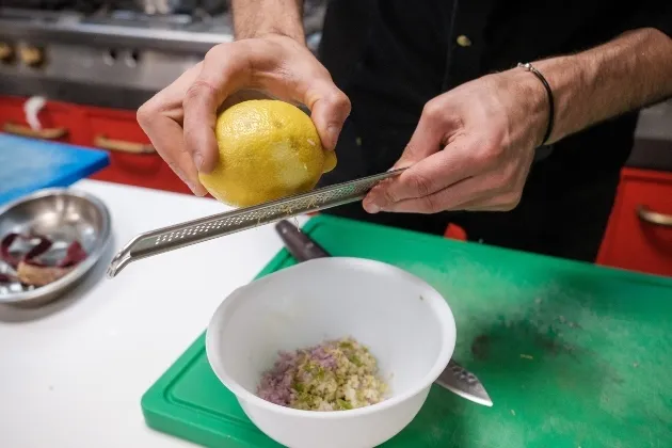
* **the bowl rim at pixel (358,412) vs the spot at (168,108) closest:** The bowl rim at pixel (358,412).
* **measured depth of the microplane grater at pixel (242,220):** 24.2 in.
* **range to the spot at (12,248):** 34.2 in.
